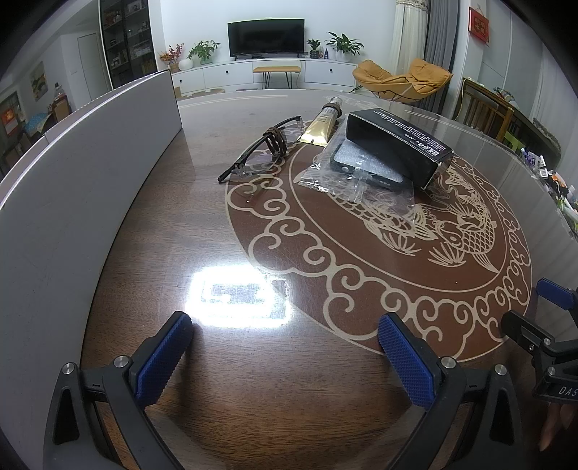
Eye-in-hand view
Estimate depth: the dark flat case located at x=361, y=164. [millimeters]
188 millimeters
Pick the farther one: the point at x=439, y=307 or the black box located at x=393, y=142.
the black box located at x=393, y=142
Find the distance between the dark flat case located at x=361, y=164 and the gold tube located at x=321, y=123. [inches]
4.0 inches
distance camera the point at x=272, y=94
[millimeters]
374 millimeters
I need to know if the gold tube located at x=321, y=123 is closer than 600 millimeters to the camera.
yes
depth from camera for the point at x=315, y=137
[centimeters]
23.2 centimeters
